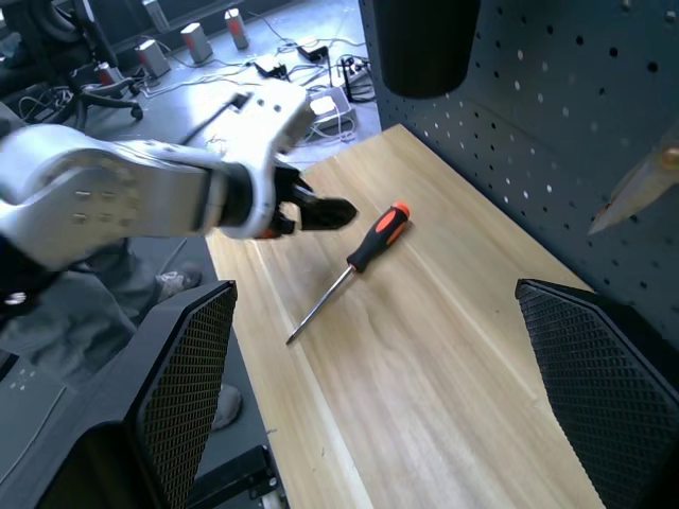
how far away is point x=560, y=312 from the camera in this shot
In cm, please.

8.5 cm.

What's the camera depth reading for point x=571, y=404 (cm)?

8.2 cm.

What is the depth value of point x=453, y=400 (cm)?

31.1 cm.

If you measured from the camera, would point x=474, y=409 or point x=428, y=273 be closer?

Point x=474, y=409.

